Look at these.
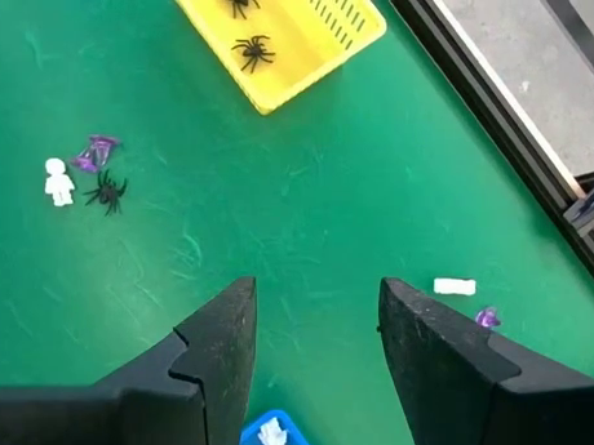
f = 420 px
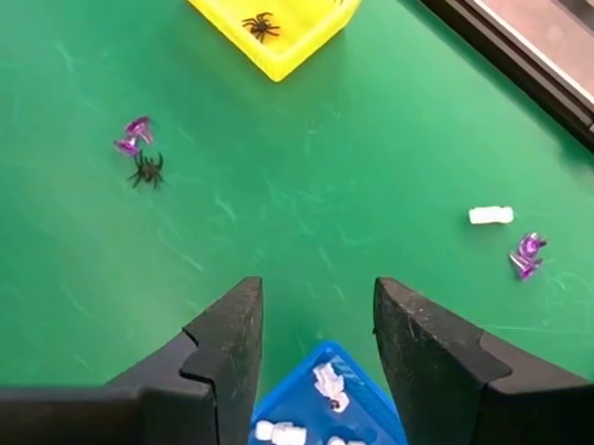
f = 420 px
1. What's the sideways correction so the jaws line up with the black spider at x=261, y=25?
0.03 m left
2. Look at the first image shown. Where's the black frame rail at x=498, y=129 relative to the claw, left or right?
right
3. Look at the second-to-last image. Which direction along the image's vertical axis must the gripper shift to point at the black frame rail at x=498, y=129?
up
